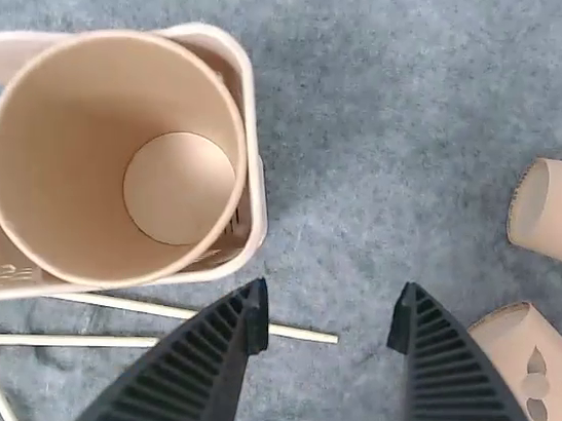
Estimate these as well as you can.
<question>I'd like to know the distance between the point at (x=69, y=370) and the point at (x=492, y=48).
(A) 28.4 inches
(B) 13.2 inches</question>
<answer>(B)</answer>
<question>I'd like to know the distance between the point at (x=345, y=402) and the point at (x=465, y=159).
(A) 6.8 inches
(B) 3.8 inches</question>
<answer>(A)</answer>
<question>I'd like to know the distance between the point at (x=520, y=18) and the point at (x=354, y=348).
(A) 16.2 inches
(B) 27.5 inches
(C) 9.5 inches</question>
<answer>(C)</answer>
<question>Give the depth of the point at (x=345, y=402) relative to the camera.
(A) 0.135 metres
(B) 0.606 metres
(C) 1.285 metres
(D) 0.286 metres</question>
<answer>(D)</answer>
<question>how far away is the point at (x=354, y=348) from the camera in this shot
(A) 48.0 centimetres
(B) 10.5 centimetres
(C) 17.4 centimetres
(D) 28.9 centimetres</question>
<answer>(D)</answer>
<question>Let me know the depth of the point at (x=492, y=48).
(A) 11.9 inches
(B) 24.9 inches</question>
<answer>(A)</answer>
